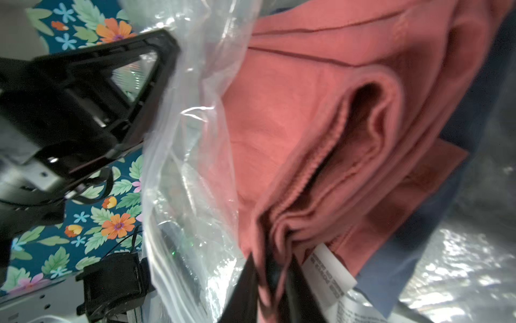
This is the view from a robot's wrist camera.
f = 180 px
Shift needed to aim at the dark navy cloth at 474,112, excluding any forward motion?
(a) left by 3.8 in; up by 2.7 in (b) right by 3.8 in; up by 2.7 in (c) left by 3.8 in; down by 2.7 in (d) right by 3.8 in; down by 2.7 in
b
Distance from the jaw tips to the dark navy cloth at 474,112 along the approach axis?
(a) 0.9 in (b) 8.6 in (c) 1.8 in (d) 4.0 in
a
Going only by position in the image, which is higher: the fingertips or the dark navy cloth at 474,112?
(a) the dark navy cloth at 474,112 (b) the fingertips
a
